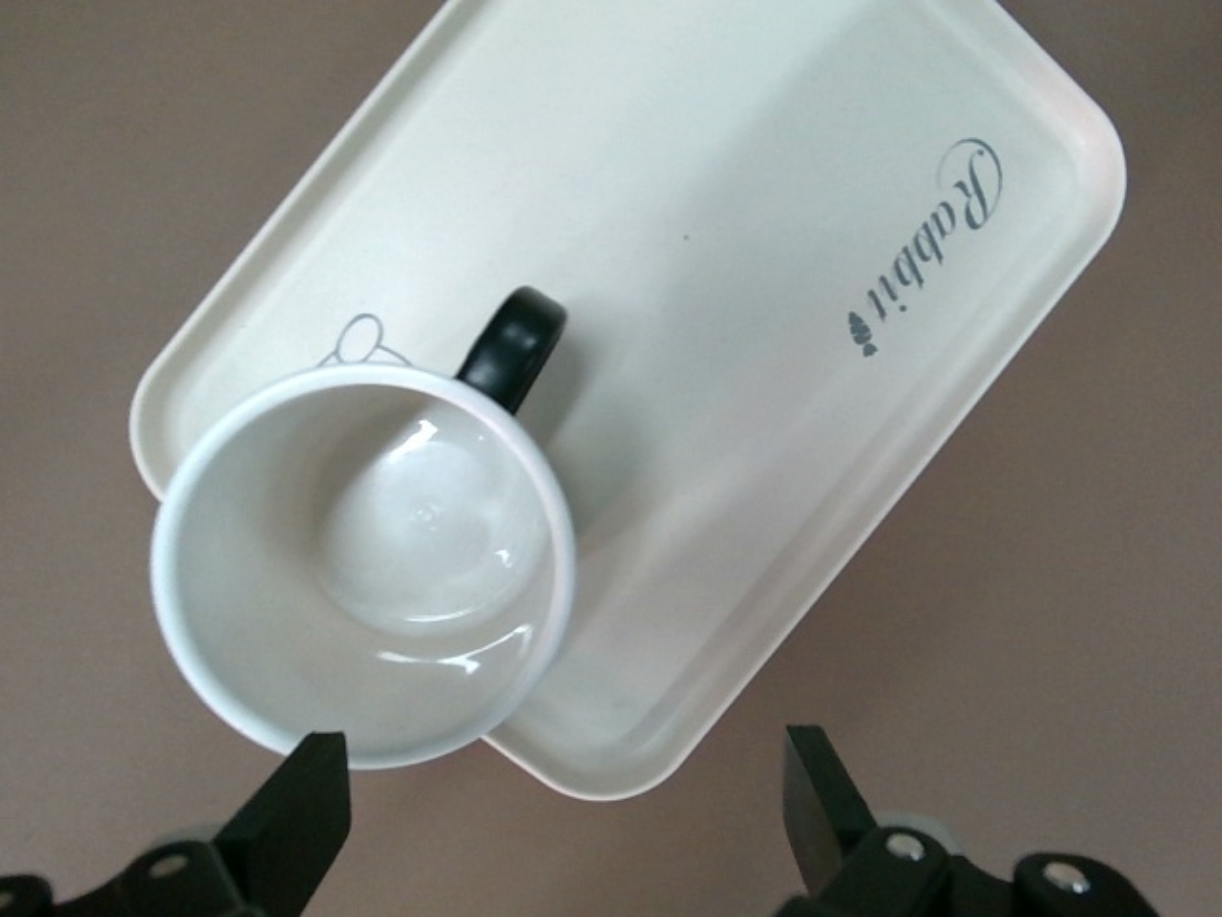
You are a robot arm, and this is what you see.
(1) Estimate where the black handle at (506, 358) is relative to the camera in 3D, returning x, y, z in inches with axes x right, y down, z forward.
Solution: [-1.1, -1.1, 7.3]
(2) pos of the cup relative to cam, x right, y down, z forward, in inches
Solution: [-3.4, 1.3, 10.0]
